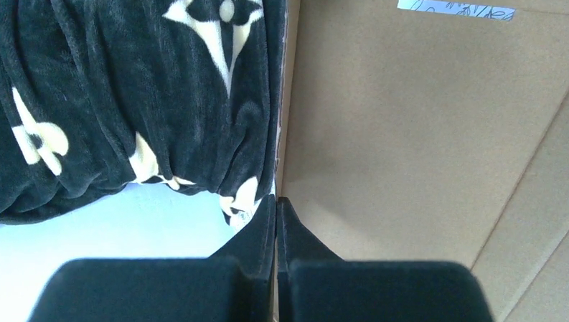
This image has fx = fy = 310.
closer one (the spot at pixel (116, 240), the spot at pixel (208, 90))	spot at pixel (208, 90)
the spot at pixel (255, 196) depth (from camera) (cm)	43.2
the spot at pixel (145, 59) camera depth (cm)	32.2
farther target (the spot at pixel (96, 125), the spot at pixel (126, 279))	spot at pixel (96, 125)
the spot at pixel (76, 154) depth (from camera) (cm)	36.7
Distance (the spot at pixel (255, 196), the spot at pixel (76, 154)) (cm)	22.7
